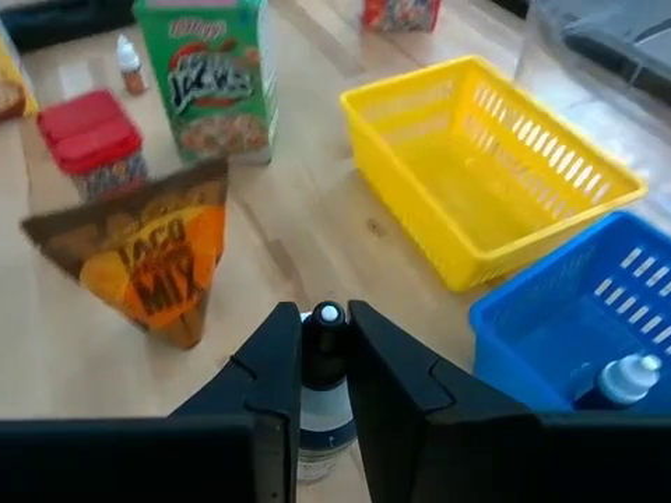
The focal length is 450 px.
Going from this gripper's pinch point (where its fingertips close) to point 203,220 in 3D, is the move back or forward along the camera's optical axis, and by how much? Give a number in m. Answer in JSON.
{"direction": "forward", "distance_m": 0.100}

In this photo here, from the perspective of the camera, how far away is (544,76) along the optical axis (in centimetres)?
42.1

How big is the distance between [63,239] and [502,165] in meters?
0.280

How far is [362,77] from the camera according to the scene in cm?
41.5

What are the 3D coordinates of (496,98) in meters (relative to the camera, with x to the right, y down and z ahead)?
(0.108, -0.104, 0.321)

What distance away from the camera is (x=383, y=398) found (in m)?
0.078

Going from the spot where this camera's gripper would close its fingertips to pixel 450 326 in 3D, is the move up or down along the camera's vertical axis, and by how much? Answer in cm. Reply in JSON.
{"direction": "down", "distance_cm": 2.4}

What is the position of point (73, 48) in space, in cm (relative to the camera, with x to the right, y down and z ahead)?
(-27.2, -21.2, 44.4)

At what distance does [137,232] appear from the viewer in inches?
7.31

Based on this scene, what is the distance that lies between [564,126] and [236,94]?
202mm

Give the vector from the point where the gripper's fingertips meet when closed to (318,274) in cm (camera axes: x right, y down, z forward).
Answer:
(-1.0, -0.4, 17.4)

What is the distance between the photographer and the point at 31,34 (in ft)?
1.403

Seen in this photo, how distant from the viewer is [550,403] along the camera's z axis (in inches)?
7.37

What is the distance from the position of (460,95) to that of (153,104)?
256 millimetres

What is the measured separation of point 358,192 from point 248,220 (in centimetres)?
8.1

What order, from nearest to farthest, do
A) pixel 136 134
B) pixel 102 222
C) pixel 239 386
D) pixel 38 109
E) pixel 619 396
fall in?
pixel 239 386 → pixel 102 222 → pixel 619 396 → pixel 136 134 → pixel 38 109

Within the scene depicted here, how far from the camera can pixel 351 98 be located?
0.303 m

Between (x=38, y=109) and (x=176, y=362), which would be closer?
(x=176, y=362)

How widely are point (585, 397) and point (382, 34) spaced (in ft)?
1.234

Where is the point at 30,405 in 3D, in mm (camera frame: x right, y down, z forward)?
(-162, 82, 224)

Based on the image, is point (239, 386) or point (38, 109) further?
point (38, 109)

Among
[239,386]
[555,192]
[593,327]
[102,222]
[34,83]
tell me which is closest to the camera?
[239,386]

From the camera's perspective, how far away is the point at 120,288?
8.10 inches

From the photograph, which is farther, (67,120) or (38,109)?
(38,109)

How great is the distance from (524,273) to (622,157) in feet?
0.667

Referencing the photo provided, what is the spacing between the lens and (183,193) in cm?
18.3

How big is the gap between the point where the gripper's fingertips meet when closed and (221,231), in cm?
13.1
